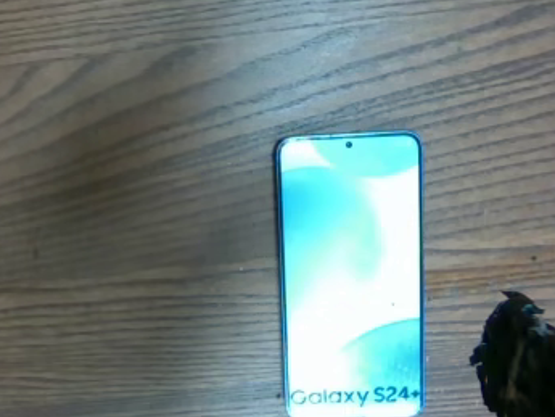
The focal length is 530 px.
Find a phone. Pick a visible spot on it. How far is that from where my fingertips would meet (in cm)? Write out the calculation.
Where the fingertips would meet: pixel (197, 342), depth ≈ 9.5 cm
Phone: pixel (349, 174), depth ≈ 27.2 cm
Ahead = object depth − fingertip depth = 27.2 − 9.5 = 17.7 cm
Right of the fingertips ≈ 7.7 cm
Down from the fingertips ≈ -2.5 cm
Distance = √(ahead² + right² + down²) = √(17.7² + 7.7² + (-2.5)²) = 19.5 cm
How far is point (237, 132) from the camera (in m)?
0.280
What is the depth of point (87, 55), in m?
0.278
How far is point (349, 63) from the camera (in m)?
0.274
